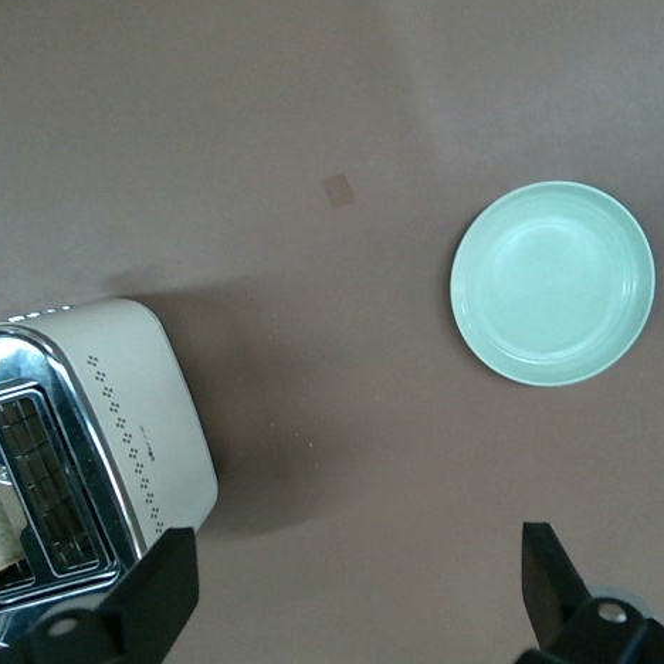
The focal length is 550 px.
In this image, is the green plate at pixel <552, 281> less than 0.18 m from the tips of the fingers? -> No
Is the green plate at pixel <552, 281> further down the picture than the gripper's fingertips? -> No
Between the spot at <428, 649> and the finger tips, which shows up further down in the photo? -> The spot at <428, 649>
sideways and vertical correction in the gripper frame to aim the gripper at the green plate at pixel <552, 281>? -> Right by 0.165 m and up by 0.076 m
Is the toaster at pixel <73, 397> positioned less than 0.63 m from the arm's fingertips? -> Yes
